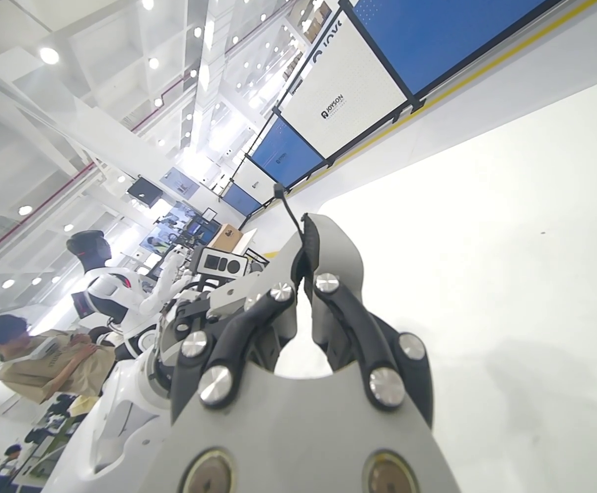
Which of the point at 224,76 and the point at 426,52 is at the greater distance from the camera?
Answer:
the point at 224,76
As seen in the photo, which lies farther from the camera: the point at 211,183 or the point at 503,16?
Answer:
the point at 211,183
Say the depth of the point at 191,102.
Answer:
approximately 5.62 m
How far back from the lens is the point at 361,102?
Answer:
approximately 2.22 m
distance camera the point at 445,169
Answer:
approximately 0.37 m
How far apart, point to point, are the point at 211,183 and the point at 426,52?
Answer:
approximately 5.10 m
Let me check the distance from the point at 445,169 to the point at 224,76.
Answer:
approximately 6.75 m
